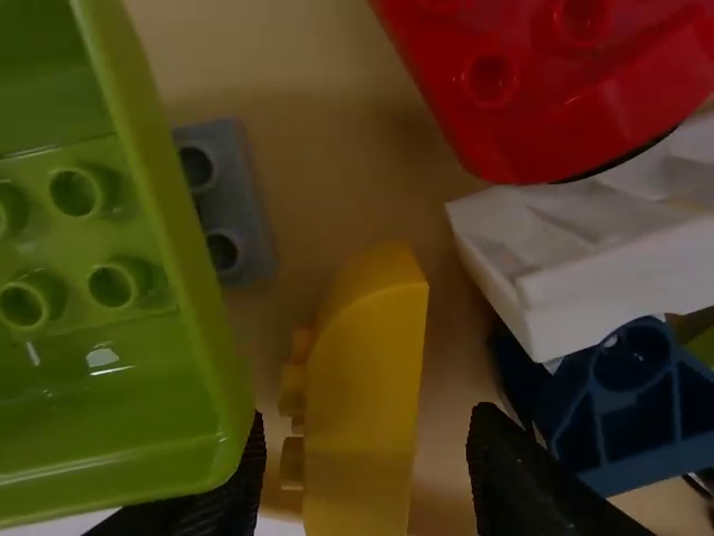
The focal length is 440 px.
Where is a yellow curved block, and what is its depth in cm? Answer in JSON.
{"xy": [369, 392], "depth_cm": 7.9}
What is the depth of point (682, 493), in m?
0.121
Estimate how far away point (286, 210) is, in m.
0.096
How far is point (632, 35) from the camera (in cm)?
6.2
